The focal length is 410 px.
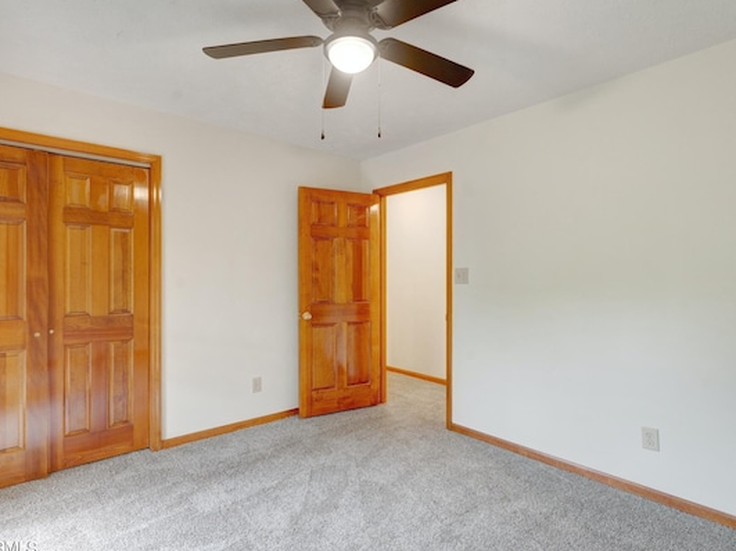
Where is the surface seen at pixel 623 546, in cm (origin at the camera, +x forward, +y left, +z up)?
(198, -120, -128)

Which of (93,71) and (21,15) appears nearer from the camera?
(21,15)

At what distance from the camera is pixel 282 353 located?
3.68 metres

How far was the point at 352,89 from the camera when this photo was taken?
2.64m

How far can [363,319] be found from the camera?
157 inches

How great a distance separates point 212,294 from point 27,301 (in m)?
1.16

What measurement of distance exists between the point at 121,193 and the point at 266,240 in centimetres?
115

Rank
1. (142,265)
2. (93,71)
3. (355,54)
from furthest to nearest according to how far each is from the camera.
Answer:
(142,265) → (93,71) → (355,54)

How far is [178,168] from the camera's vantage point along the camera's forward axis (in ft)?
10.1

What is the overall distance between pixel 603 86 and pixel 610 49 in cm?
44

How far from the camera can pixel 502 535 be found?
2044 millimetres

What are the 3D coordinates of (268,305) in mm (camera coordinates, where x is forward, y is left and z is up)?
(3606, 882, -265)

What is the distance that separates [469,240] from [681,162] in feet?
4.63

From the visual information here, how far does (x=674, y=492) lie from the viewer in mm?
2338

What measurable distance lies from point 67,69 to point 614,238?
342 centimetres

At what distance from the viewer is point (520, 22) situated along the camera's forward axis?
1983 mm

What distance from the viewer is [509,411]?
3.09 meters

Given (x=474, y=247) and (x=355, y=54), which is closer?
(x=355, y=54)

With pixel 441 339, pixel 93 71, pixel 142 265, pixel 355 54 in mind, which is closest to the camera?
pixel 355 54

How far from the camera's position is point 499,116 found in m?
3.15

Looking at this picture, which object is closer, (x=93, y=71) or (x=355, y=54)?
(x=355, y=54)

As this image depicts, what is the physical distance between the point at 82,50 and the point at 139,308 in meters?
1.63

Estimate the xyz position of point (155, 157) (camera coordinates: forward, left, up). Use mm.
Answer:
(2963, 1543, 858)
